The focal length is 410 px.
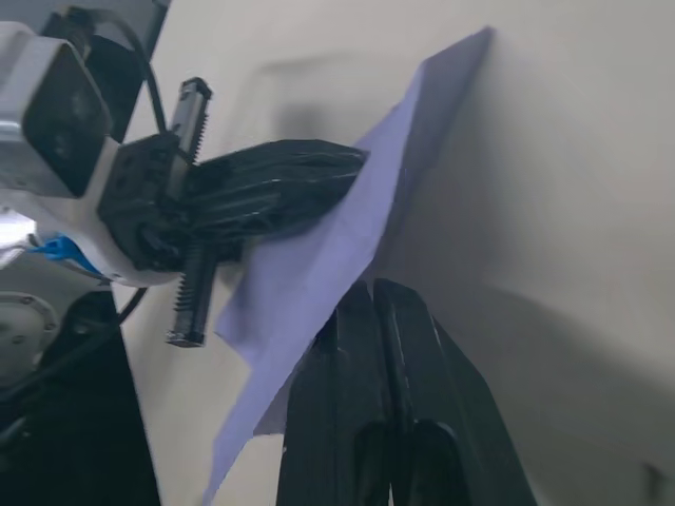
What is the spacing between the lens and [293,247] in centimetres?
17.5

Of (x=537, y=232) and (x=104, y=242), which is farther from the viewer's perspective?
(x=104, y=242)

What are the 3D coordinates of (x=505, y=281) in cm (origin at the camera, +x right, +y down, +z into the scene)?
(4.3, 0.8, 10.5)

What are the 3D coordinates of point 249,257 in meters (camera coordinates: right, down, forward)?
(-0.043, 0.004, 0.201)

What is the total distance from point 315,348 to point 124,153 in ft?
0.47

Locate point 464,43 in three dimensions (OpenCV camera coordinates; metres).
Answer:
(0.039, -0.064, 0.127)

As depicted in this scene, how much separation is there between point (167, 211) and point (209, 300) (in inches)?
1.62

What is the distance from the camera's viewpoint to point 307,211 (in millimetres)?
156

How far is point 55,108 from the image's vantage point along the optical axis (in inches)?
5.27

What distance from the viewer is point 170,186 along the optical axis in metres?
0.16

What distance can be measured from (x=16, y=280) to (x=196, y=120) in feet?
0.46

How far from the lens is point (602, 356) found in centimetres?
8.5

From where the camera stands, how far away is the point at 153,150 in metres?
0.17

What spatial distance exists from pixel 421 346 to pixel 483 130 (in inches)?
3.17

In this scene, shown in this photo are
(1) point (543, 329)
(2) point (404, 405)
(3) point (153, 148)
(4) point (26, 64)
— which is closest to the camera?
(2) point (404, 405)

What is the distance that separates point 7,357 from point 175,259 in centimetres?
16.3

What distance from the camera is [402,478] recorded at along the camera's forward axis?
61 mm

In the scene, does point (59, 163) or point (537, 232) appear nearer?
point (537, 232)

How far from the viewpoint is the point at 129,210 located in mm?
160

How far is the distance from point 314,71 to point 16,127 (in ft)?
0.46

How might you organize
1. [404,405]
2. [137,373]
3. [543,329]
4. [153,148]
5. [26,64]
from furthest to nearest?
1. [137,373]
2. [153,148]
3. [26,64]
4. [543,329]
5. [404,405]

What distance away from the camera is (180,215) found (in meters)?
0.17

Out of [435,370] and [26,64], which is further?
[26,64]
